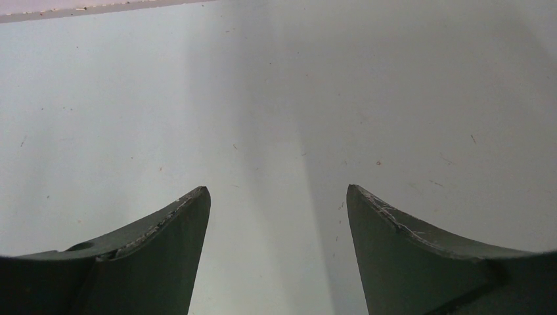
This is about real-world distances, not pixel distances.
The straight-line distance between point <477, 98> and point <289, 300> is 288 mm.
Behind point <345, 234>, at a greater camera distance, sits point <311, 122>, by 43 mm.
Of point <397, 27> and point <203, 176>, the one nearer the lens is point <203, 176>.
